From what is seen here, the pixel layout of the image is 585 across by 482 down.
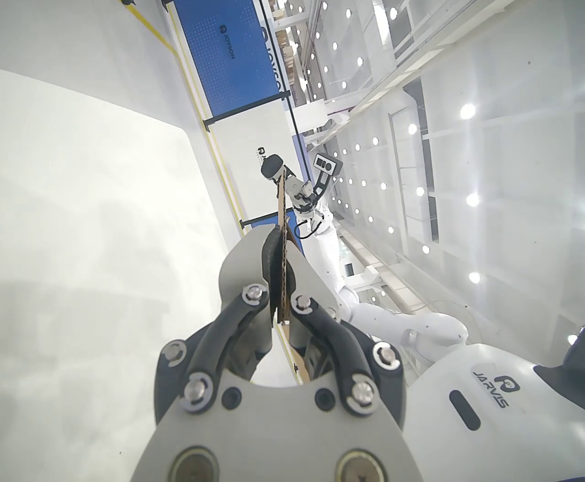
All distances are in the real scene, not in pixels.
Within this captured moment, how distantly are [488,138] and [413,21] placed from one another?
256.2 centimetres

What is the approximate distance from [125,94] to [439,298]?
606.9 centimetres

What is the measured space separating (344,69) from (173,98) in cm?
505.5

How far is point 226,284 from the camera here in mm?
100

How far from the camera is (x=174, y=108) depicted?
2.093 meters

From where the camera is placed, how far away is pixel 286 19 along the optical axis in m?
4.038

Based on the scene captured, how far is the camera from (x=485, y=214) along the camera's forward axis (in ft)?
11.614

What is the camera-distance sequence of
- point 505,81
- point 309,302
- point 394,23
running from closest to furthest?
point 309,302, point 505,81, point 394,23

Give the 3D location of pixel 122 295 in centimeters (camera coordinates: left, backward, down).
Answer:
(21.2, -28.7, 6.7)

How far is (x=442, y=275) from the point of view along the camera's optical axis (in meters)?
4.692

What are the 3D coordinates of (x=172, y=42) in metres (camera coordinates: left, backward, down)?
(1.278, -2.441, -2.428)

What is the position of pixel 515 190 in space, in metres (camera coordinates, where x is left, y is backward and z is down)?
(-3.541, -3.020, -0.826)

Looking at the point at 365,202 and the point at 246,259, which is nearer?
the point at 246,259

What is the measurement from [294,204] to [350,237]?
7.202 meters

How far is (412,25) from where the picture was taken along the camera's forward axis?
3645mm

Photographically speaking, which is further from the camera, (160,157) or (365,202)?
(365,202)

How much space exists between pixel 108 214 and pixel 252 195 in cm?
297.9

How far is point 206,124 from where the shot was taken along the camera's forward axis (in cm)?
286.5

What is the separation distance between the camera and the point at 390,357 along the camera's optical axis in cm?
6.9

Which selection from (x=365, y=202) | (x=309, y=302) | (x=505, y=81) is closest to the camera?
(x=309, y=302)

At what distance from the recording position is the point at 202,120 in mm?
2842

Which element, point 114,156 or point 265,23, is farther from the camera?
point 265,23

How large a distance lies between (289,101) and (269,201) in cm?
132.7
